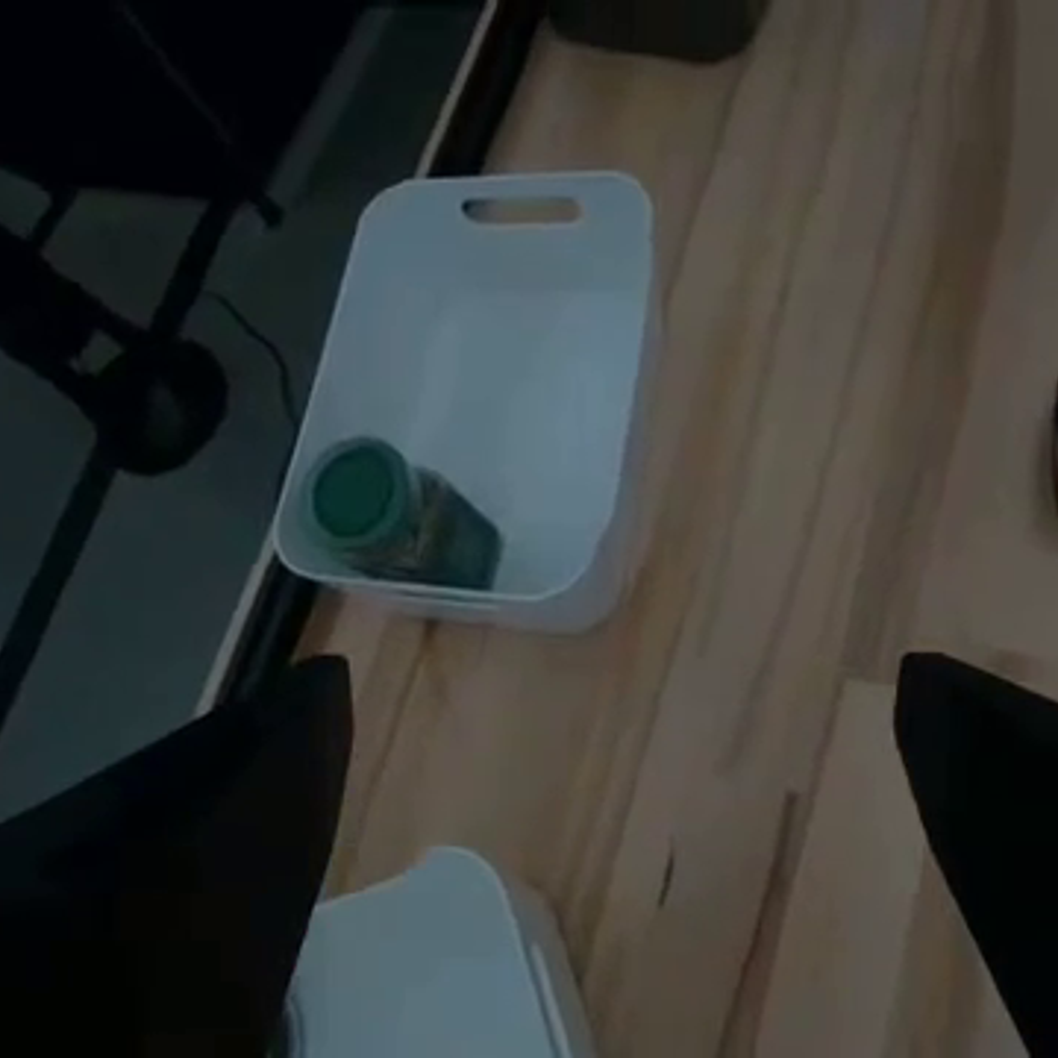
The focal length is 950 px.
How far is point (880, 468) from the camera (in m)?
0.415
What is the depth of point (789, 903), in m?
0.364
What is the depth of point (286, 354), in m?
1.605
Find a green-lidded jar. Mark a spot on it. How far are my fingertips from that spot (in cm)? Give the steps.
Where the fingertips would meet: at (638, 703), depth ≈ 11.0 cm
Green-lidded jar: at (398, 524), depth ≈ 34.8 cm
Forward = object depth − fingertip depth = 34.8 − 11.0 = 23.8 cm
Right of the fingertips ≈ -6.5 cm
Down from the fingertips ≈ -2.4 cm
Total distance = √(forward² + right² + down²) = √(23.8² + (-6.5)² + (-2.4)²) = 24.8 cm
